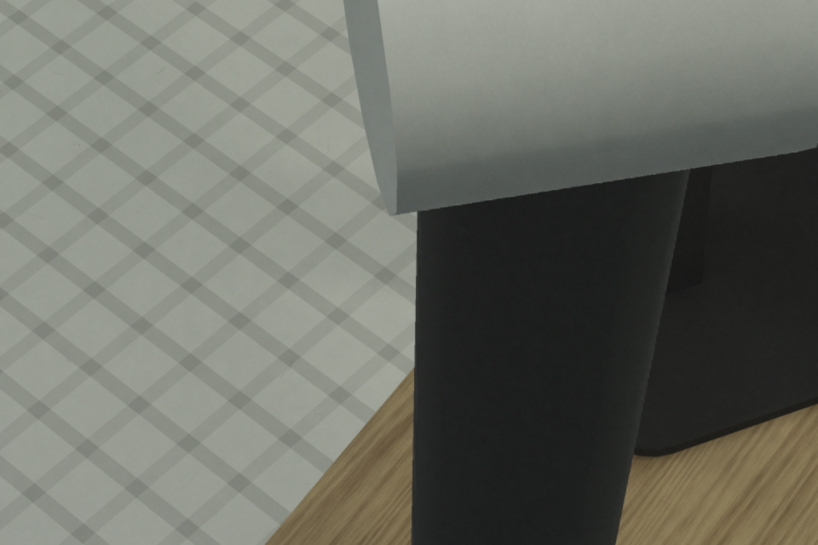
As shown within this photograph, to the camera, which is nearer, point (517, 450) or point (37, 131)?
point (517, 450)

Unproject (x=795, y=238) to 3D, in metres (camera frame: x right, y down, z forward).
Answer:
(0.192, -0.017, 1.323)

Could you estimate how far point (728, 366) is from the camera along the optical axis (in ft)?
4.180

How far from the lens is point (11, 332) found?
4.308ft

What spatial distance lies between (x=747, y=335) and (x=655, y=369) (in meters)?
0.049

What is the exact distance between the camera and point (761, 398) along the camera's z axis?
1.261 metres

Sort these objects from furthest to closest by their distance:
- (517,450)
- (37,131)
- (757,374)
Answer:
(37,131)
(757,374)
(517,450)

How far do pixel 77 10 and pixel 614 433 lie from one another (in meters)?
0.850

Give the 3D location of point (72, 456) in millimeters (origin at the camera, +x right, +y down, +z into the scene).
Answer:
(-160, 87, 1265)

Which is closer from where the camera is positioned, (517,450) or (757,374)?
(517,450)

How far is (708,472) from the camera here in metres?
1.248

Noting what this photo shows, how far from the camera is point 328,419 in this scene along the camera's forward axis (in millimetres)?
1274

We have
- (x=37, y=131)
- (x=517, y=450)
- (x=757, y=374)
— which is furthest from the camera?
(x=37, y=131)

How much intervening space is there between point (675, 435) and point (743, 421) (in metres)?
0.034

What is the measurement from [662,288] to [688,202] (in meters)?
0.648

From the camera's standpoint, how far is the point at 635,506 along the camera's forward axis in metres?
1.237

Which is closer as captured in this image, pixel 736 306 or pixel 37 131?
pixel 736 306

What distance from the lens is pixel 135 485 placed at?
1.253 metres

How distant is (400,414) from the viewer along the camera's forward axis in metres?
1.274

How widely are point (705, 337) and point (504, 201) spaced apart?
0.757 m

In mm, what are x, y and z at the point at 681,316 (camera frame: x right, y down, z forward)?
(133, 21, 1294)

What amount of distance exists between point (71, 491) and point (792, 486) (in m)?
0.338

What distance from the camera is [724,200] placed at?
1.340m
